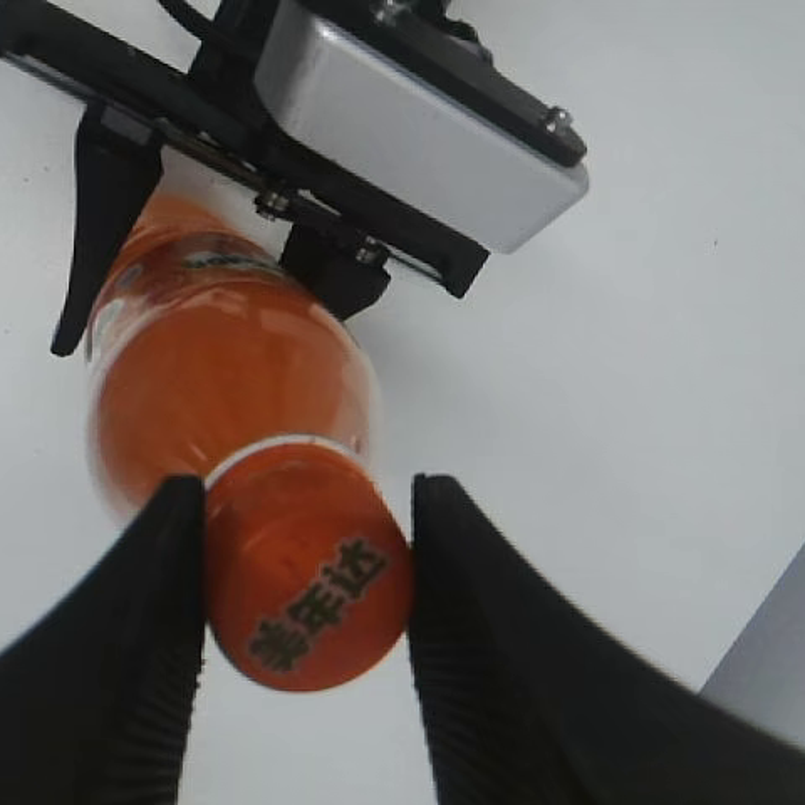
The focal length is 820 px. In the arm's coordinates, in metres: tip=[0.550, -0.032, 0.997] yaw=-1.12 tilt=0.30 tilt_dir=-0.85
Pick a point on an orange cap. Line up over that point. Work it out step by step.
Orange cap: pixel (307, 587)
Spot straight below the gripper: (311, 544)
Gap right in the image ≈ -0.004 m
Gap up in the image ≈ 0.001 m
Image right, in the arm's axes = (cos(yaw), sin(yaw)) = (cos(-1.12), sin(-1.12)) = (0.436, -0.900)
Image up, in the arm's axes = (-sin(yaw), cos(yaw)) = (0.900, 0.436)
Move = gap right * image right + gap up * image up = -0.004 * (0.436, -0.900) + 0.001 * (0.900, 0.436) = (-0.001, 0.004) m
Goal = tip + move = (0.550, -0.032) + (-0.001, 0.004) = (0.549, -0.028) m
Length of the move = sqrt((-0.001)^2 + 0.004^2) = 0.004 m
Lined up already (within 0.02 m)? 0.004 < 0.02, so yes
